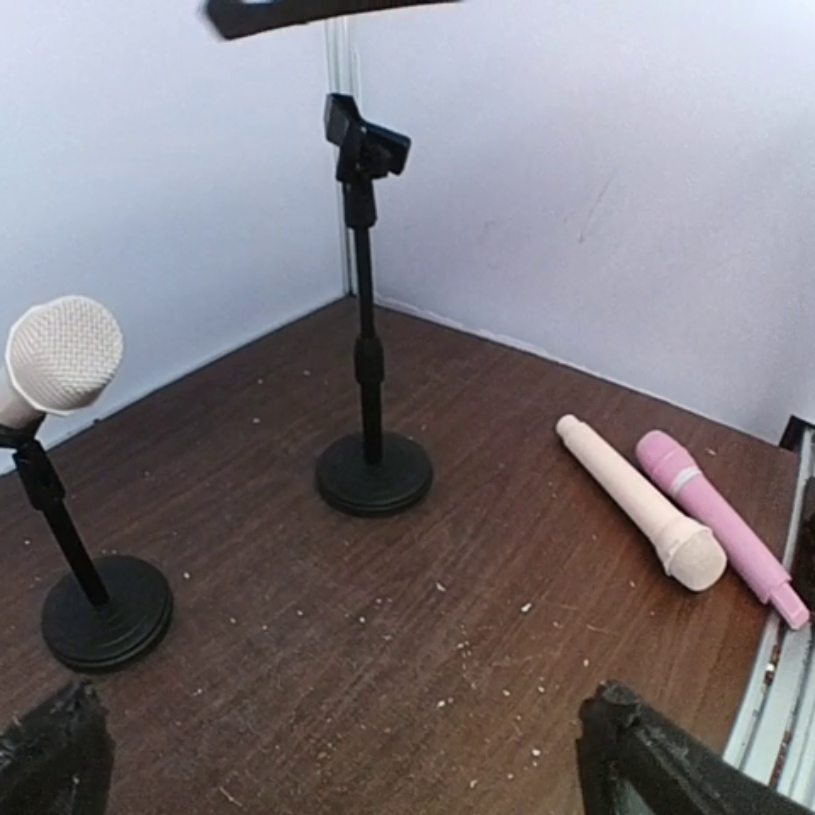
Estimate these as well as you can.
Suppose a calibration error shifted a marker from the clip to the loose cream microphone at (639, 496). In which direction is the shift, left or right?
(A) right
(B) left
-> (A)
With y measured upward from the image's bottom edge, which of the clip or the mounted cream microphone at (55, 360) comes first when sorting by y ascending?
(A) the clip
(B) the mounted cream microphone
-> (B)
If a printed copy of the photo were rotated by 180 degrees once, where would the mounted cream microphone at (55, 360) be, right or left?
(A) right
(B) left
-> (A)
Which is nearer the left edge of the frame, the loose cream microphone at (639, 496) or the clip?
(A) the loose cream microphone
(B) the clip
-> (B)
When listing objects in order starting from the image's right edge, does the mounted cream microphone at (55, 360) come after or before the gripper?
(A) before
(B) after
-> (B)
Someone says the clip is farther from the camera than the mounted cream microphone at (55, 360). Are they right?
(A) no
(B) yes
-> (B)
